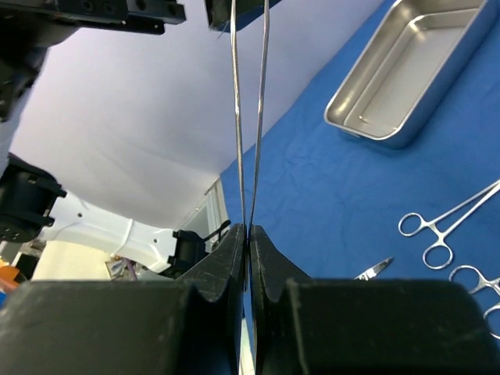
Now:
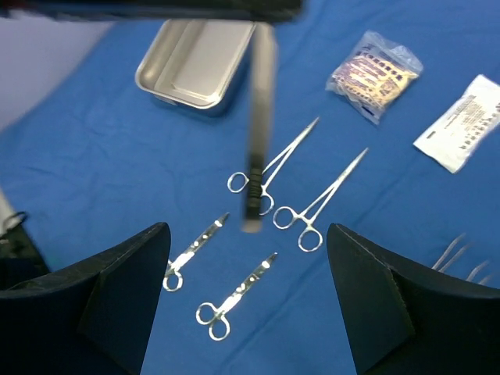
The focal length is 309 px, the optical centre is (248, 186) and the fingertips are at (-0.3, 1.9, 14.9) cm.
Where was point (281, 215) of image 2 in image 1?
[462, 275]
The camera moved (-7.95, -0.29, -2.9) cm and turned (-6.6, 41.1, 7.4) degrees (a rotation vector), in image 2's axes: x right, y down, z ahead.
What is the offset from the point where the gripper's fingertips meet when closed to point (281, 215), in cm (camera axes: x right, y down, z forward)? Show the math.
Match in image 1: (462, 275)
Lens distortion: small
Corrected for the turn = (462, 275) rotated by (6.6, -41.1, -7.4) degrees = (218, 214)
Parallax in x = 218 - 281 = -63 px
Pixels from centre = 218 - 248 = -30 px
Depth = (focal length * move right - pixels from centre * move ahead) / parallax = (309 * (-7.95) - (-30) * (-2.9)) / (-63) = (-2456.55 - 87) / (-63) = -2543.55 / (-63) = 40.4 cm
Right of the camera = (x - centre x) * depth / focal length = (281 - 248) * 40.4 / 309 = 4.3 cm
Down from the camera = (y - centre y) * depth / focal length = (215 - 186) * 40.4 / 309 = 3.8 cm
From the fingertips = (right, down, depth) - fingertips = (4.3, 3.8, 40.4) - (-0.3, 1.9, 14.9) = (4.6, 1.9, 25.5) cm
Would the fingertips close on that exact spot? no
